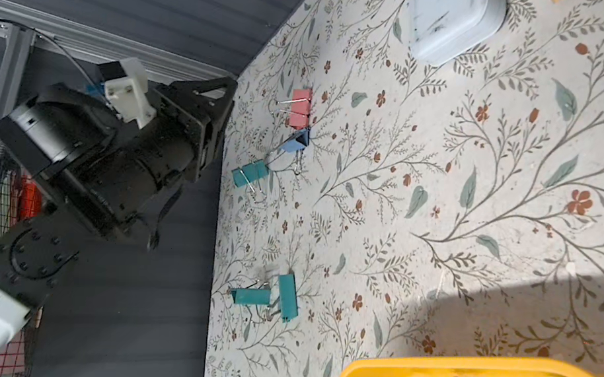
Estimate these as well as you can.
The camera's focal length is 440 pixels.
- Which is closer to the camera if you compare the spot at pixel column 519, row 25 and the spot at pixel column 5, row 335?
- Of the spot at pixel column 519, row 25 and the spot at pixel column 5, row 335, the camera is closer to the spot at pixel column 519, row 25.
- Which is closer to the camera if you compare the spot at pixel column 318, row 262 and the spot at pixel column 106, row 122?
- Of the spot at pixel column 318, row 262 and the spot at pixel column 106, row 122, the camera is closer to the spot at pixel column 106, row 122.
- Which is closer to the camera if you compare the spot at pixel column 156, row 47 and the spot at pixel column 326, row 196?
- Of the spot at pixel column 156, row 47 and the spot at pixel column 326, row 196, the camera is closer to the spot at pixel column 326, row 196.
